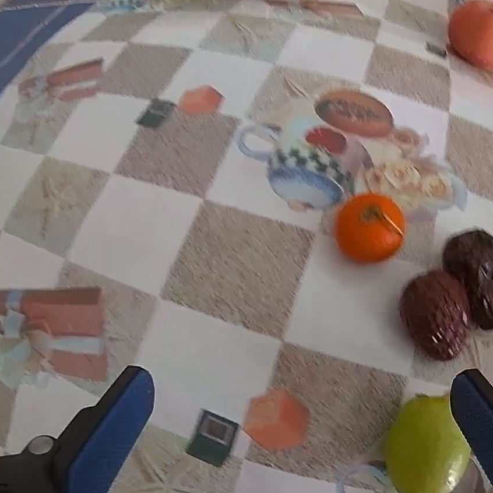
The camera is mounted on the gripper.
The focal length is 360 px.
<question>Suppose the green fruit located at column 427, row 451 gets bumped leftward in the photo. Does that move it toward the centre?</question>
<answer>yes</answer>
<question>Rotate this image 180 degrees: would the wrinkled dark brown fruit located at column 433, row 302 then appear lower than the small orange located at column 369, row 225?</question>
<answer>no</answer>
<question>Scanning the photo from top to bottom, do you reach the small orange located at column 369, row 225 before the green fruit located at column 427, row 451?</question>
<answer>yes</answer>
